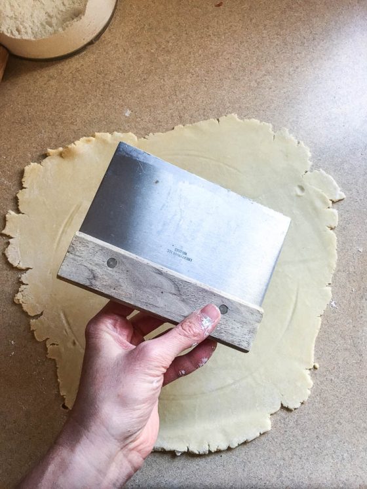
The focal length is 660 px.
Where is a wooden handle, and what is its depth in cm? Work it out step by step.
Position in the image: (154, 289)
Edges: (67, 254), (256, 328)
Size in pixels = sqrt((256 - 67)^2 + (328 - 254)^2) = 203 px
True size: about 15.2 cm
Distance = focal length * true size / size in pixels = 660 * 15.2 / 203 = 49.4 cm
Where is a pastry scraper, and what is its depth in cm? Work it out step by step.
Position in the image: (175, 245)
Edges: (89, 211), (268, 282)
Size in pixels = sqrt((268 - 89)^2 + (282 - 211)^2) = 193 px
True size: about 15.0 cm
Distance = focal length * true size / size in pixels = 660 * 15.0 / 193 = 51.3 cm
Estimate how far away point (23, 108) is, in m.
0.663
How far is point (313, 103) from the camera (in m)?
0.655
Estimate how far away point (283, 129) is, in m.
0.638
